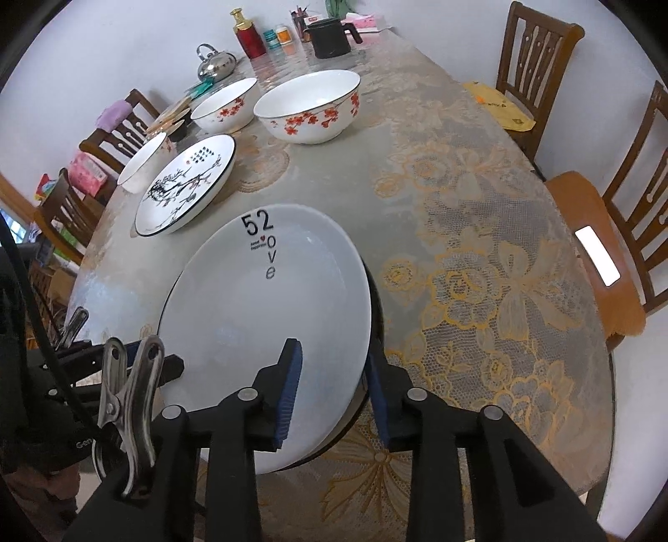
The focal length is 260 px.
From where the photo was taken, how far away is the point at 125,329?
0.235 m

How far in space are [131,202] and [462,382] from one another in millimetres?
586

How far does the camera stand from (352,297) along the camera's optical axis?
12.9cm

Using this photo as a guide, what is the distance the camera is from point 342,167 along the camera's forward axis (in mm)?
245

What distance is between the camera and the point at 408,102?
0.279 metres

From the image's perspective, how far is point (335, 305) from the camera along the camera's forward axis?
0.451 ft

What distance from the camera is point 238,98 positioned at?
0.287 meters

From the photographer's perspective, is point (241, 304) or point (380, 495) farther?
point (241, 304)

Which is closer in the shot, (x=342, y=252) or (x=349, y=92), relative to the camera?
(x=342, y=252)

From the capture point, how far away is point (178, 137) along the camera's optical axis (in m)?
0.423

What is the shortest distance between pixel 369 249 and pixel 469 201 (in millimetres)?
99

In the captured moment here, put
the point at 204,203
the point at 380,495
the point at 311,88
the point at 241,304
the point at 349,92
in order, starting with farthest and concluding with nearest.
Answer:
the point at 311,88, the point at 204,203, the point at 349,92, the point at 241,304, the point at 380,495

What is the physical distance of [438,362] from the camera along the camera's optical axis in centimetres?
14.8

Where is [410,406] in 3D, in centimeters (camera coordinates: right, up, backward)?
(2.4, -4.0, -7.1)

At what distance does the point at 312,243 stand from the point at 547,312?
0.174 meters

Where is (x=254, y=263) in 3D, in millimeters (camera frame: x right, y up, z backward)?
(-57, 11, -176)

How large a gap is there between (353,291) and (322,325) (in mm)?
27
